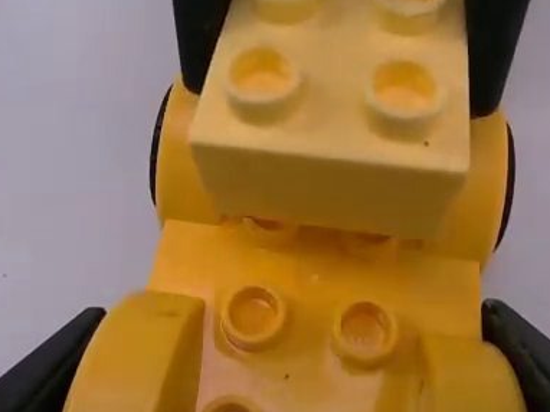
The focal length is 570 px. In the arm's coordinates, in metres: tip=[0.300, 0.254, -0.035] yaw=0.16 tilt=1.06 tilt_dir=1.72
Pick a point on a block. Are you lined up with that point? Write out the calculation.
Block: pixel (330, 123)
Spot straight below the gripper: (289, 337)
Error right in the image ≈ 0.004 m
Error up in the image ≈ 0.014 m
Image right, in the arm's axes = (cos(yaw), sin(yaw)) = (cos(0.16), sin(0.16)) = (0.987, 0.159)
Image up, in the arm's axes = (-sin(yaw), cos(yaw)) = (-0.159, 0.987)
Move = error right × image right + error up × image up = 0.004 × (0.987, 0.159) + 0.014 × (-0.159, 0.987) = (0.002, 0.014) m
Target = tip + move = (0.300, 0.254) + (0.002, 0.014) = (0.302, 0.268) m
Distance to move = √(0.002² + 0.014²) = 0.014 m
Lined up (within 0.02 m)? 0.014 < 0.02, so yes
